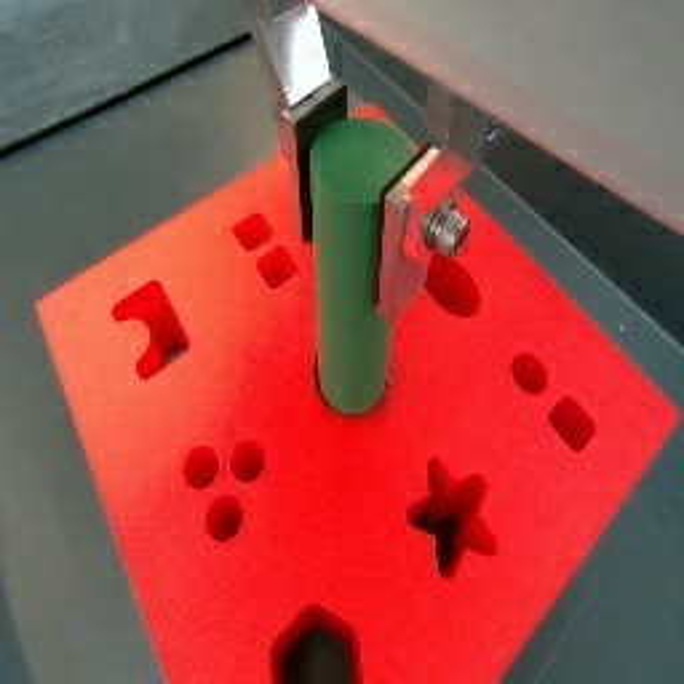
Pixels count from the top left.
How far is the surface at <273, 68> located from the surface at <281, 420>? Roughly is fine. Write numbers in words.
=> Four inches.
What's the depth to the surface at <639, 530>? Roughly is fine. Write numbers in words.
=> Nine inches.
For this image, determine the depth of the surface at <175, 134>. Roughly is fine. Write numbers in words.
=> Thirteen inches.
